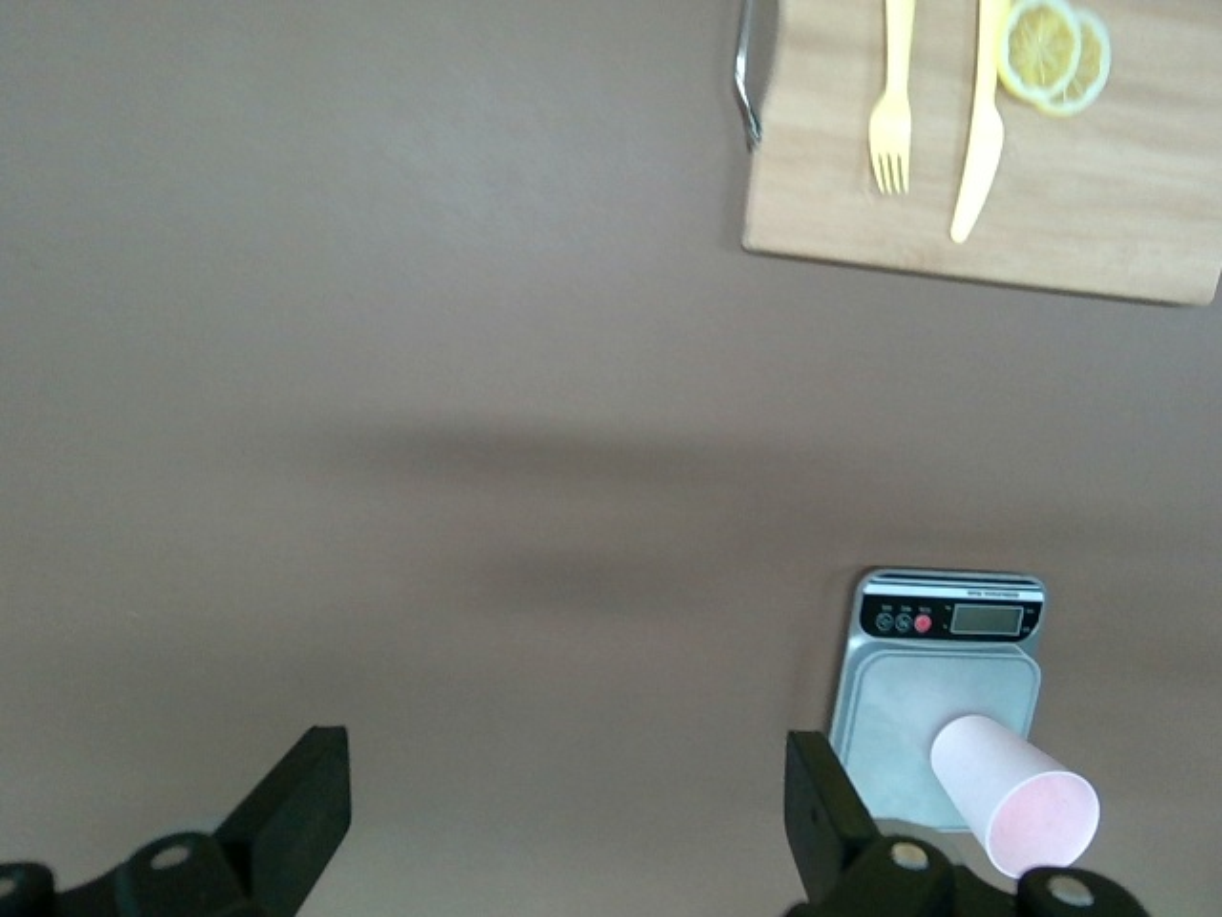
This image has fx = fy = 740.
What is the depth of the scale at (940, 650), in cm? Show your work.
Real size ~ 19.2 cm
Edge pixels: (913, 823), (959, 571)
Size in the image = sqrt((959 - 913)**2 + (823 - 571)**2) = 256 px
Depth = focal length * real size / size in the image = 740 * 19.2 / 256 = 55.5 cm
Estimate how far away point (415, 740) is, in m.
0.513
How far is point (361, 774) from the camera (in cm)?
51.4
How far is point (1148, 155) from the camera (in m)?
0.472
